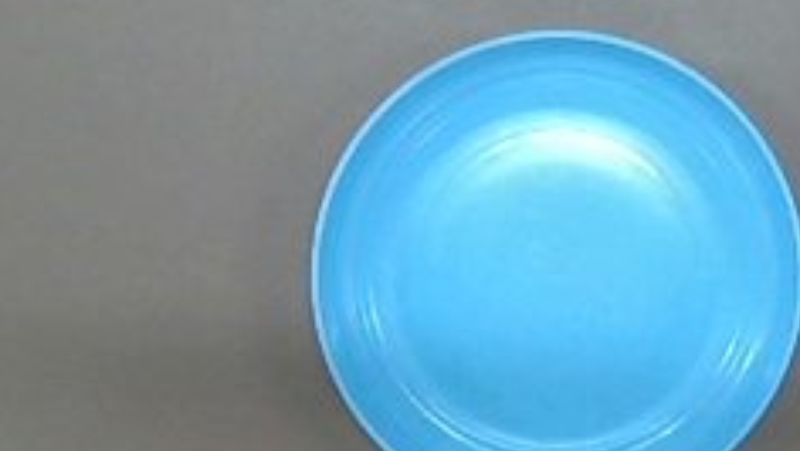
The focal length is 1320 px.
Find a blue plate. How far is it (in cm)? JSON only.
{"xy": [557, 235], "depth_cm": 54.0}
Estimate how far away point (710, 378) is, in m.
0.54
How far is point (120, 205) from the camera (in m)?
0.54
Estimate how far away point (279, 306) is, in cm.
55.0
